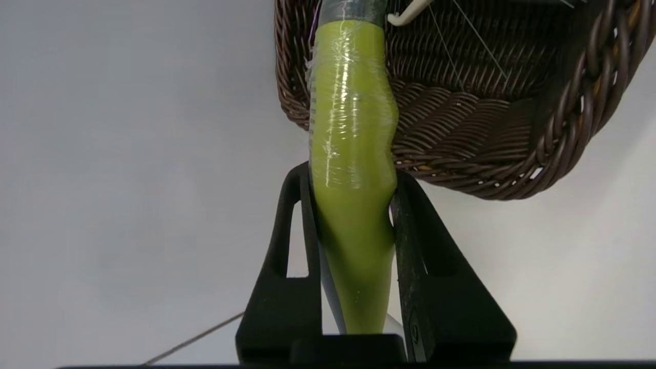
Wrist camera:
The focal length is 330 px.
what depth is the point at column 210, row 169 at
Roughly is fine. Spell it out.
Twenty-seven centimetres

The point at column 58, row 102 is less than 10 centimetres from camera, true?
Nope

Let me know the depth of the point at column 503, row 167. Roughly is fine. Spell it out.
Fifteen centimetres

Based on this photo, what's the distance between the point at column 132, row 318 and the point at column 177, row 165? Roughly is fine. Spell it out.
Fourteen centimetres

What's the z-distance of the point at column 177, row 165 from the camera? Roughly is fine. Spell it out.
Twenty-five centimetres

